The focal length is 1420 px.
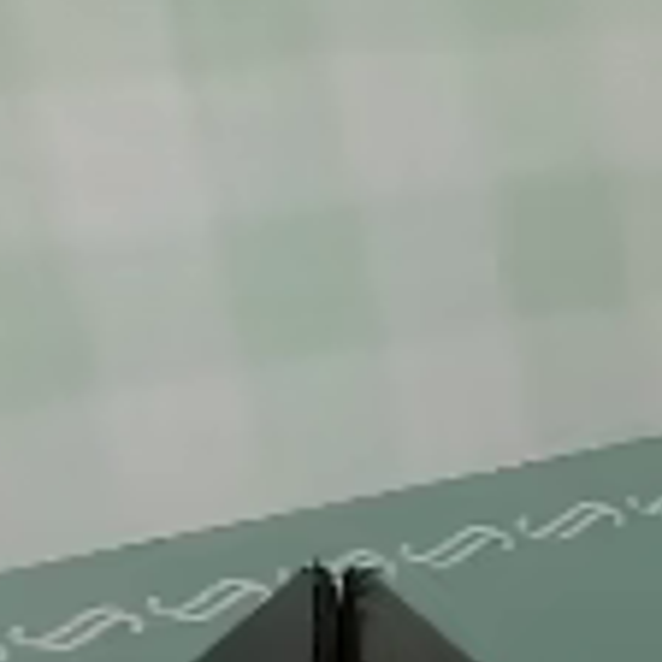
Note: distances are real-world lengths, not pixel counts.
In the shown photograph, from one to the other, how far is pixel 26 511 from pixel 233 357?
0.065m

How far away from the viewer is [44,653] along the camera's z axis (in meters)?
0.351

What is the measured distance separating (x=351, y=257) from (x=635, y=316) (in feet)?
0.281

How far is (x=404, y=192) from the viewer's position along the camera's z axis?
38.2cm

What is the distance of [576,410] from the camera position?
1.297 feet

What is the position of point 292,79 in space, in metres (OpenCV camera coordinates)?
(-0.010, -0.065, 0.374)

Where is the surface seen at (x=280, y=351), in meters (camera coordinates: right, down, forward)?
(-0.013, 0.005, 0.371)

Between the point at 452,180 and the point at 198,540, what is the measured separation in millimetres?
118

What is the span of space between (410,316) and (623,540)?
8.9 cm

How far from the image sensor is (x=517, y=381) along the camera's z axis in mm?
390

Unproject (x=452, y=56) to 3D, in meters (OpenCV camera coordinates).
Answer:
(0.033, -0.074, 0.386)

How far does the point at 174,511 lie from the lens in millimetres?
362

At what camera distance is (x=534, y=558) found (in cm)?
39.0

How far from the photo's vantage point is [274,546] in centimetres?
36.9

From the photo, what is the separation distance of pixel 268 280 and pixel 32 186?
64mm

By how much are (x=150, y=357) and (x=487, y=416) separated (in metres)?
0.094

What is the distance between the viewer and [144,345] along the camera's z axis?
1.184 ft

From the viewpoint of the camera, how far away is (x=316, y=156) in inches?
14.76
